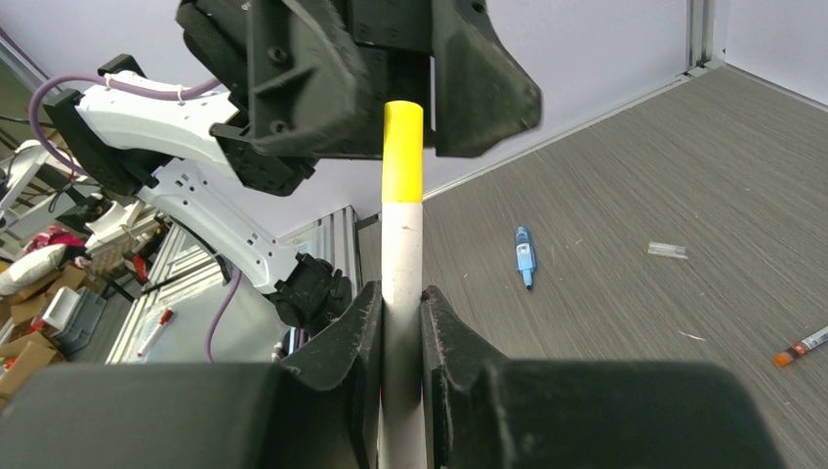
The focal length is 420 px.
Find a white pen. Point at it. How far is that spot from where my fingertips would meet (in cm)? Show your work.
Where the fingertips would meet: at (400, 291), depth ≈ 14.9 cm
White pen: at (402, 265), depth ≈ 12.3 cm
Ahead = object depth - fingertip depth = 12.3 - 14.9 = -2.6 cm
Right of the fingertips ≈ 0.1 cm
Down from the fingertips ≈ -1.1 cm
Straight-line distance = √(ahead² + right² + down²) = √((-2.6)² + 0.1² + (-1.1)²) = 2.8 cm
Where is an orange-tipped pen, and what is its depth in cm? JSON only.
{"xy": [802, 346], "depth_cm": 39.1}
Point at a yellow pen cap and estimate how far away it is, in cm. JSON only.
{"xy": [402, 150], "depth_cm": 12.3}
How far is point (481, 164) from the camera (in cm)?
81.4
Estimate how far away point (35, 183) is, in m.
0.709
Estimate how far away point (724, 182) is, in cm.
55.7
